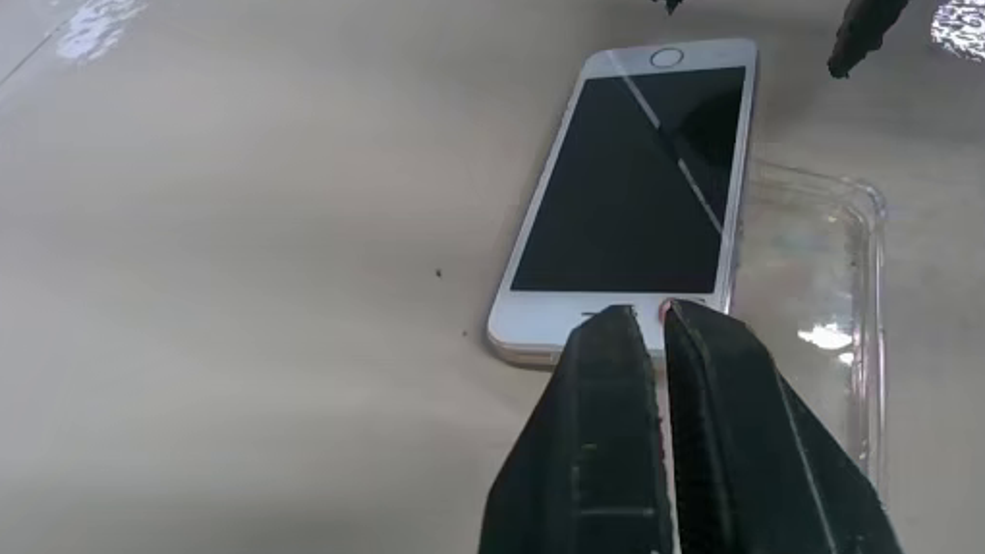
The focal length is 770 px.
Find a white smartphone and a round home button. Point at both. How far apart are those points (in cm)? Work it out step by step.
White smartphone: at (630, 221), depth ≈ 19.8 cm
Round home button: at (665, 56), depth ≈ 23.6 cm
Gap across the image ≈ 5.6 cm
Depth gap = 23.6 - 19.8 = 3.8 cm
Straight-line distance = √(gap across the image² + depth gap²) = √(5.6² + 3.8²) = 6.8 cm
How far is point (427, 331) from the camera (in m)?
0.180
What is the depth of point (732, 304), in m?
0.186
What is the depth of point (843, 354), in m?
0.186
